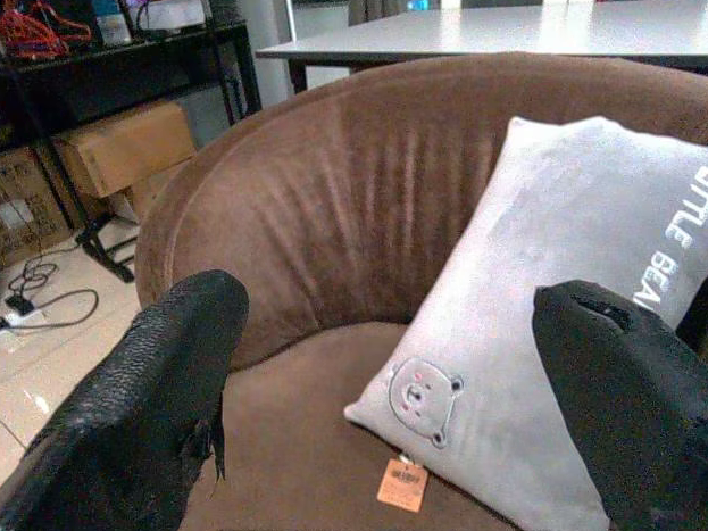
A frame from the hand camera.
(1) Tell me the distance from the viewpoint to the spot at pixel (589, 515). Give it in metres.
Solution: 0.387 m
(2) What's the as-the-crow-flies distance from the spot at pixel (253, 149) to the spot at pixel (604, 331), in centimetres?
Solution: 63.1 cm
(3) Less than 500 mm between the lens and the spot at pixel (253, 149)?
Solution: no
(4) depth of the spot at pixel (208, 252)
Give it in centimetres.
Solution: 61.6 cm
